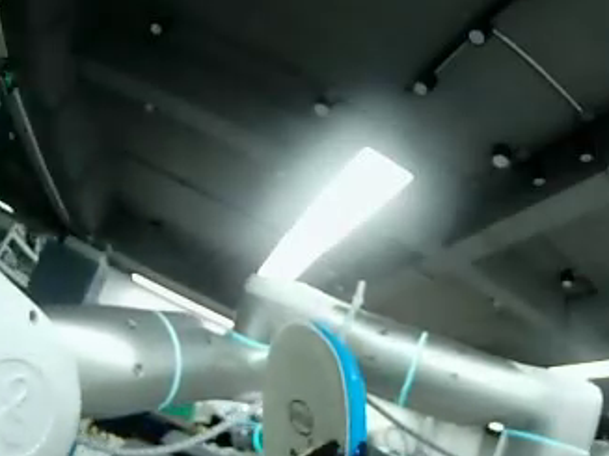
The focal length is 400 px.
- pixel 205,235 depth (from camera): 4.0 m
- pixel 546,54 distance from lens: 1.5 m
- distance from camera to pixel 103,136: 3.1 m
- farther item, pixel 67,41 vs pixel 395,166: Pixel 67,41
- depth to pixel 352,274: 3.7 m
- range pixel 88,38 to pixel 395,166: 2.3 m
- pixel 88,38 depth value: 2.3 m
